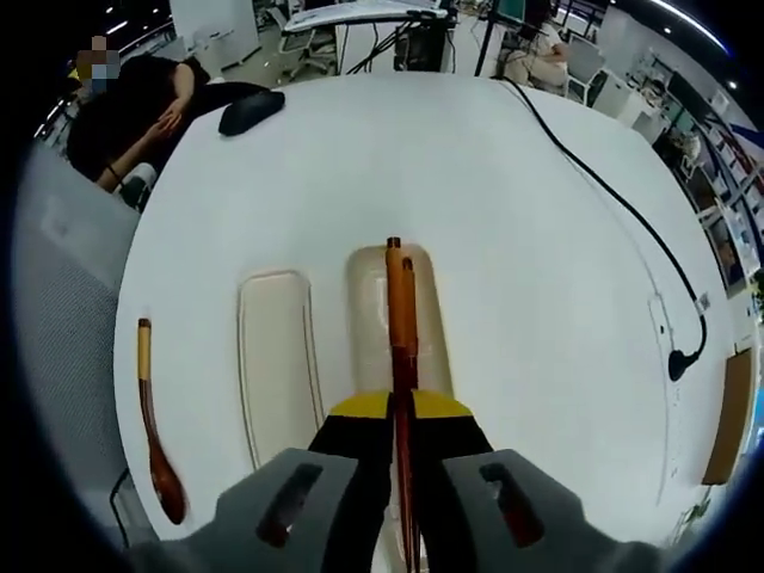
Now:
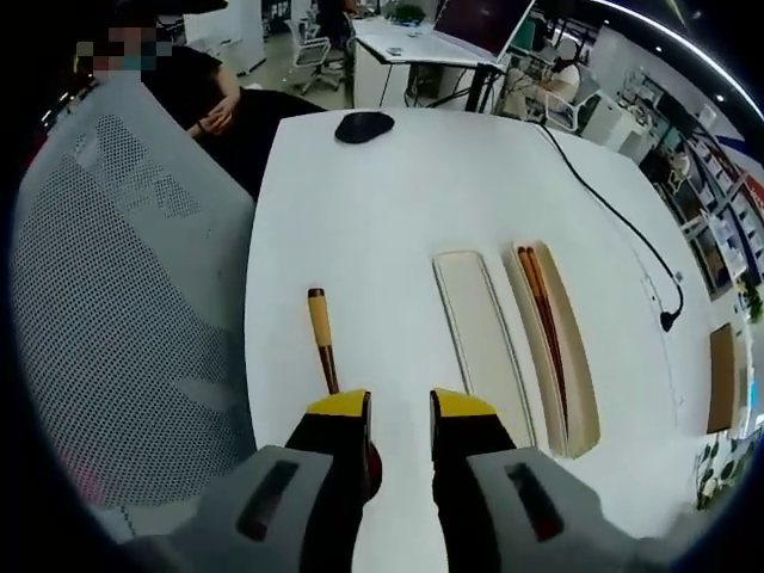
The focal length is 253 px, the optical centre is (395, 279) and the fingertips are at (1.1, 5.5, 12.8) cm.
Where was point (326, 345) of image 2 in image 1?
[144, 379]
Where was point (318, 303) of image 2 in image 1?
[141, 334]
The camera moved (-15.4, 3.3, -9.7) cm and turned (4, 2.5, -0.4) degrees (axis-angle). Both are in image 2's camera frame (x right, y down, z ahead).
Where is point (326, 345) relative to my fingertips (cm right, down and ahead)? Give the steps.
In image 1: (144, 379)
Lens distortion: too large to triangulate
Estimated depth ≈ 19.6 cm
Right of the camera ≈ -5.6 cm
Down from the camera ≈ 5.4 cm
Offset = (right, down, depth) − fingertips = (-5.6, 5.4, 19.6) − (1.1, 5.5, 12.8) = (-6.7, -0.1, 6.8) cm
Would the fingertips close on that exact spot? no
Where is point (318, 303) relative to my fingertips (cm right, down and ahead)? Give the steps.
In image 1: (141, 334)
Lens distortion: too large to triangulate
Estimated depth ≈ 21.2 cm
Right of the camera ≈ -6.7 cm
Down from the camera ≈ 2.2 cm
Offset = (right, down, depth) − fingertips = (-6.7, 2.2, 21.2) − (1.1, 5.5, 12.8) = (-7.8, -3.3, 8.4) cm
Would the fingertips close on that exact spot? no
